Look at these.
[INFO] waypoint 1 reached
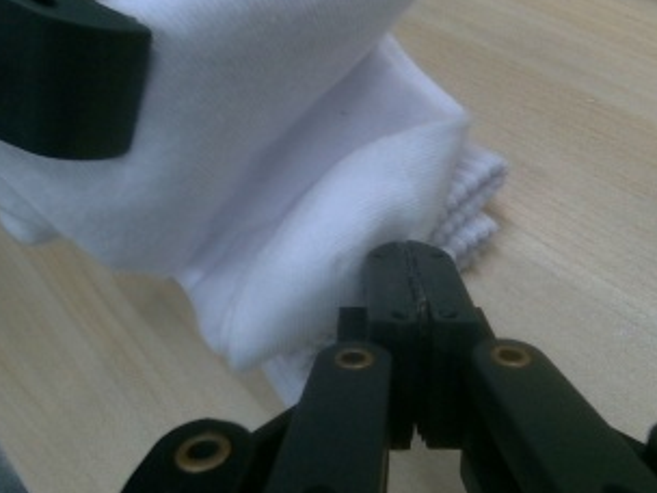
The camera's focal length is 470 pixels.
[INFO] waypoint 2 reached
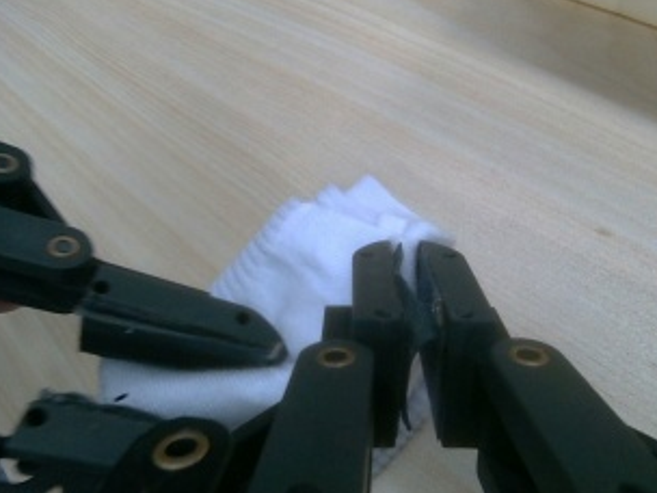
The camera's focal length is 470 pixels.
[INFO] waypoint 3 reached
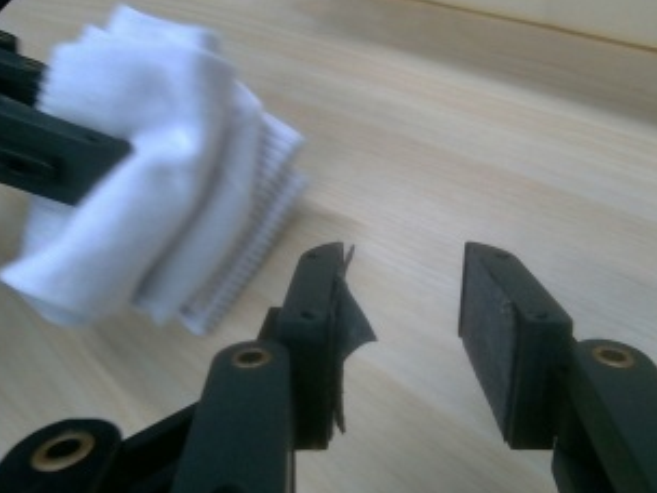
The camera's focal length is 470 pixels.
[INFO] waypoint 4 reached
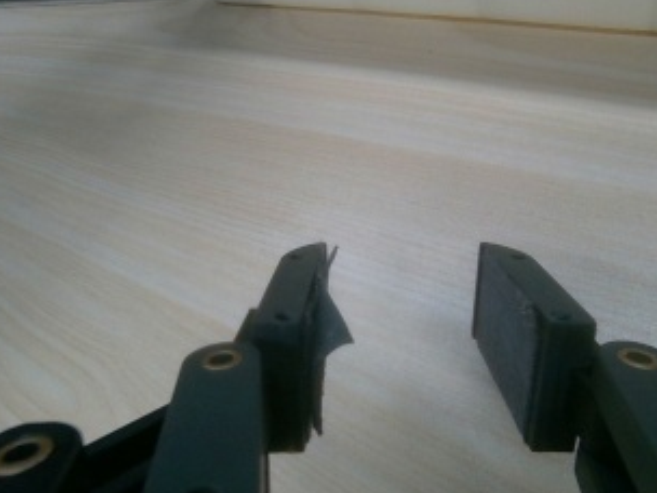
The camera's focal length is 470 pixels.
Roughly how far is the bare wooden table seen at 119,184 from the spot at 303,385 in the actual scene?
0.182 metres.
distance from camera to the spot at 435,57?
0.180 metres.
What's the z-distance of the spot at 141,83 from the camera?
0.255 metres.
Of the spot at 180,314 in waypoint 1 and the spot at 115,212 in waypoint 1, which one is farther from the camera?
The spot at 180,314 in waypoint 1.
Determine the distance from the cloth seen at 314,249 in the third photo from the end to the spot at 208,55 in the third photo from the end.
0.155 metres.
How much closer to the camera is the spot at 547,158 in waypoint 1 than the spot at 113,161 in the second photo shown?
0.089 metres.
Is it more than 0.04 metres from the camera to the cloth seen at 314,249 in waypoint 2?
Yes.
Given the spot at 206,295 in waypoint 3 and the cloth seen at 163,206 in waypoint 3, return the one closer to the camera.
The cloth seen at 163,206 in waypoint 3.
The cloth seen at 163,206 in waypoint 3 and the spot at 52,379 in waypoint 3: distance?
0.113 metres.
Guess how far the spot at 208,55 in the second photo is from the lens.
0.215 metres.
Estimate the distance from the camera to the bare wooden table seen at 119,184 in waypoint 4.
0.221 metres.
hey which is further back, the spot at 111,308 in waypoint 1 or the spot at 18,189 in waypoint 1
The spot at 111,308 in waypoint 1.
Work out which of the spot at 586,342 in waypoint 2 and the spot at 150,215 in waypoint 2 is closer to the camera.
The spot at 586,342 in waypoint 2.
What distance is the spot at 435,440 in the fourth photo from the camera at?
0.120 metres.
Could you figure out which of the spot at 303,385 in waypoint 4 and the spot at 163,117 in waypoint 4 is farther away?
The spot at 163,117 in waypoint 4.
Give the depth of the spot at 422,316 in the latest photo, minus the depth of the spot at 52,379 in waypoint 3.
-0.064 metres.
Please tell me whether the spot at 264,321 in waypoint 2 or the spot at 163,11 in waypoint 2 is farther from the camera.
The spot at 163,11 in waypoint 2.
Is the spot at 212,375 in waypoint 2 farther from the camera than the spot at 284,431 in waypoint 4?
Yes.
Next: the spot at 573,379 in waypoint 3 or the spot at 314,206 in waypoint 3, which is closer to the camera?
The spot at 573,379 in waypoint 3.
